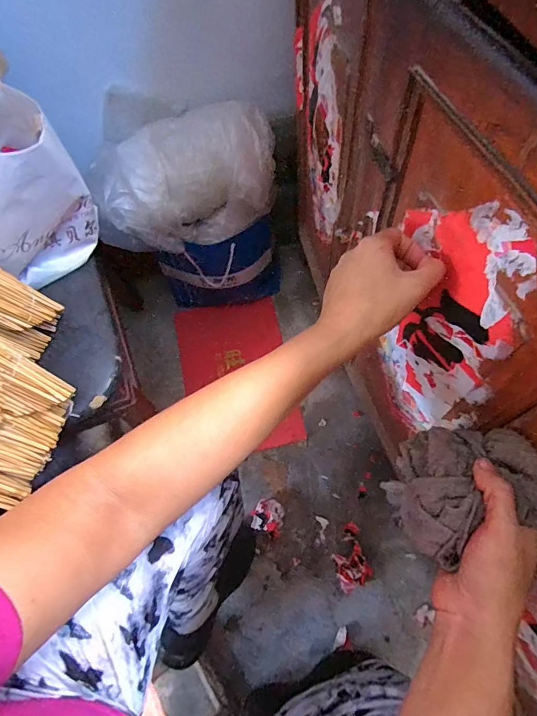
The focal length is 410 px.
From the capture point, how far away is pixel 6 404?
1.500 ft

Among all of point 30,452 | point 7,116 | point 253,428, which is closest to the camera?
point 253,428

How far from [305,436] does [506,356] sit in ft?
2.010

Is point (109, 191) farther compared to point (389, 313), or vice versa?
point (109, 191)

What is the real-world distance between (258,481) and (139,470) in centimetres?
60.4

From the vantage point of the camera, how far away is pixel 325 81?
0.505 m

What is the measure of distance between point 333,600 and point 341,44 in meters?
0.862

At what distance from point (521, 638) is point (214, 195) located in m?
0.744

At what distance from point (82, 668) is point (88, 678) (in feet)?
0.044

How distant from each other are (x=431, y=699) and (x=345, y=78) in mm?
563

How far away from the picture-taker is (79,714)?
0.386m

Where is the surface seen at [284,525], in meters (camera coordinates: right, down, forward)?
(0.034, 0.340, 0.830)

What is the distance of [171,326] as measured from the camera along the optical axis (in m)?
1.036

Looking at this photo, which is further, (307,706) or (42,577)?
(307,706)

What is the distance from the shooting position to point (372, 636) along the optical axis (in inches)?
28.70

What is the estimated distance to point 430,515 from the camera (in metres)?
0.325

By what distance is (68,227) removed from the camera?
592 millimetres

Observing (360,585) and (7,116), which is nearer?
(7,116)

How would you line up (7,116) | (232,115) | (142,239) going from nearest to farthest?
(7,116)
(232,115)
(142,239)

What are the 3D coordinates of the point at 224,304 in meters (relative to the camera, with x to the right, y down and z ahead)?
(-0.112, -0.137, 1.046)

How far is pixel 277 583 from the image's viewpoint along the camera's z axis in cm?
79.1

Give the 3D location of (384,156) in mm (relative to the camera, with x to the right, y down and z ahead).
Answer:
(110, -192, 380)

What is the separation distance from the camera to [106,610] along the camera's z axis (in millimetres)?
416
